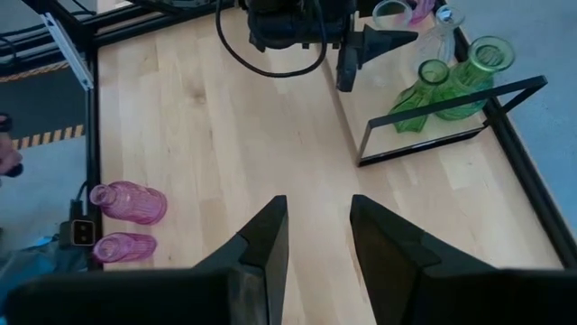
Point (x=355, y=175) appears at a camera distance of 0.50 m.
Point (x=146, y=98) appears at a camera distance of 0.61 m.
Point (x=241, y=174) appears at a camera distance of 0.53 m.
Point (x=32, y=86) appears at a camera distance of 1.69 m.
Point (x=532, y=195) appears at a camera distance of 0.44 m.
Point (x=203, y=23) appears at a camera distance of 0.64 m.
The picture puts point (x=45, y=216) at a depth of 1.45 m.
